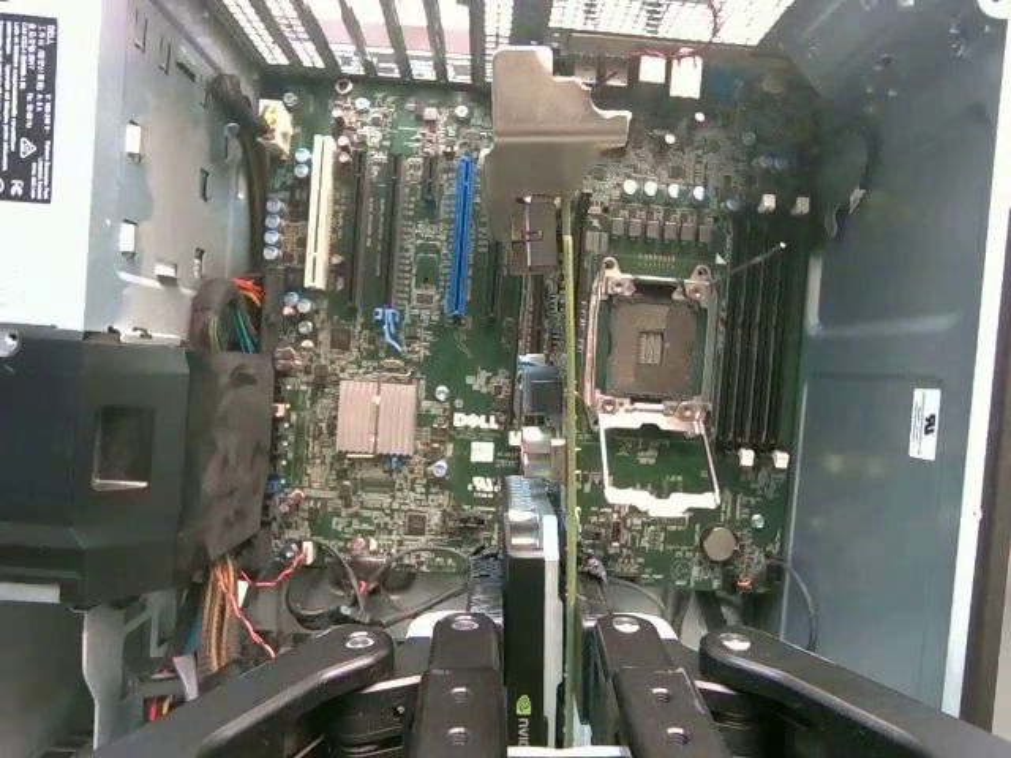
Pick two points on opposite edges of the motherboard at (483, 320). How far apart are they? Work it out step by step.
Actual span ≈ 30.2 cm
Edge pixels: (284, 314), (797, 330)
Span in pixels = √((797 - 284)² + (330 - 314)²) = 513 px
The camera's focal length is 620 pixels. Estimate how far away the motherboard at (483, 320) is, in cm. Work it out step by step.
Distance = focal length × actual span / span in pixels = 620 × 30.2 / 513 = 36.5 cm
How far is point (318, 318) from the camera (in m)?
0.363
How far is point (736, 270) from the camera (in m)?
0.368
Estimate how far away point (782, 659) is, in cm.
9.3
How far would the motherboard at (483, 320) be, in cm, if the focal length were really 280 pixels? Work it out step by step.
Distance = focal length × actual span / span in pixels = 280 × 30.2 / 513 = 16.5 cm
